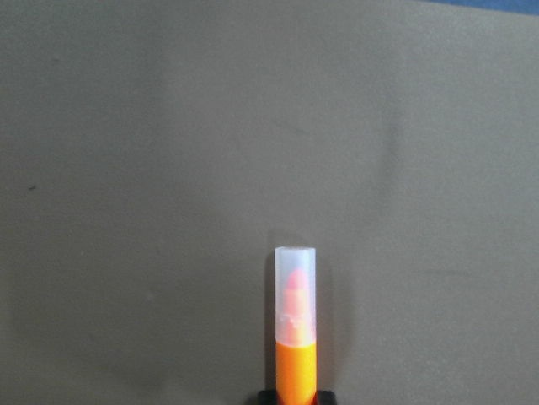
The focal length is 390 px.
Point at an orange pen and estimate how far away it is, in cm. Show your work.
Pixel: (295, 261)
Opposite edges: (275, 326), (315, 325)
Apparent size = √((315 − 275)² + (326 − 325)²) = 40 px
Actual size ≈ 1.5 cm
Distance = focal length × actual size / apparent size = 390 × 1.5 / 40 = 14.6 cm
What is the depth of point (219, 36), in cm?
16.1
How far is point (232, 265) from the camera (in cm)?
15.8
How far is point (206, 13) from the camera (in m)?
0.162
